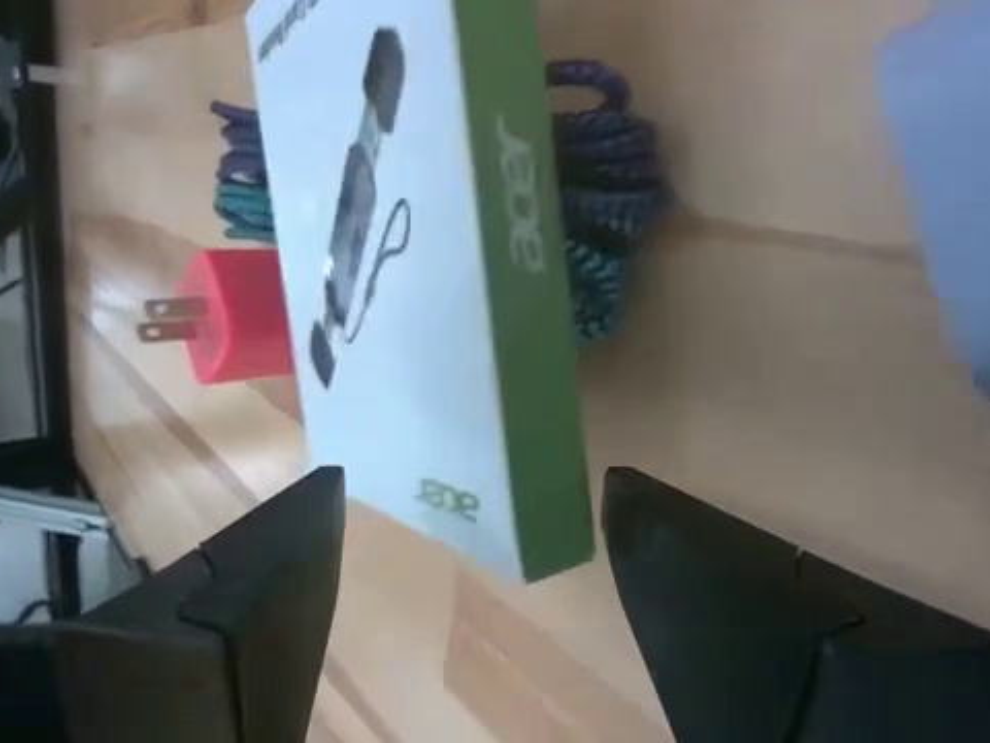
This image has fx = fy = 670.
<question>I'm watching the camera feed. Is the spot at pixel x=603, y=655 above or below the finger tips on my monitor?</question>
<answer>Below.</answer>
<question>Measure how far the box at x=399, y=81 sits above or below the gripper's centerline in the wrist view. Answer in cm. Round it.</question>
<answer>6 centimeters up.</answer>
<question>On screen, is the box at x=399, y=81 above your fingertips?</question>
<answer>Yes.</answer>
